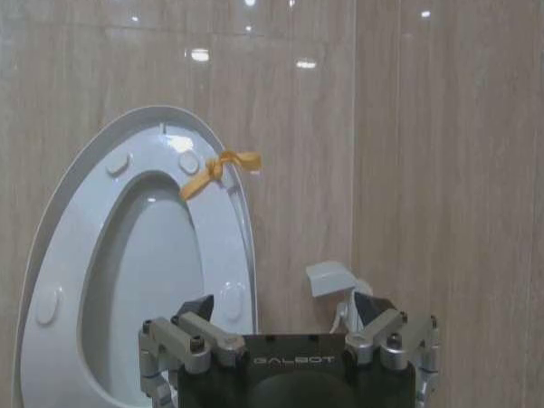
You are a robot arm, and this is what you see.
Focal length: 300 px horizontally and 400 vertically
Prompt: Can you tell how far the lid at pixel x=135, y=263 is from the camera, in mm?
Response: Close to 533 millimetres.

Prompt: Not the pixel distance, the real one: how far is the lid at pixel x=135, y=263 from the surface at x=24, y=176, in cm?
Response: It's about 49.3 centimetres.

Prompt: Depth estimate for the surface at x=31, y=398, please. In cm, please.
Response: The surface at x=31, y=398 sits about 44.7 centimetres away.

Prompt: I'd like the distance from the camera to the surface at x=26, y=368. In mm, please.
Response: 444 millimetres.

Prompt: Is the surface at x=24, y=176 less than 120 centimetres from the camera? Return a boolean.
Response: True

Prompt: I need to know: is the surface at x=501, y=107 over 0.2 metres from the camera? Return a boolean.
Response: True

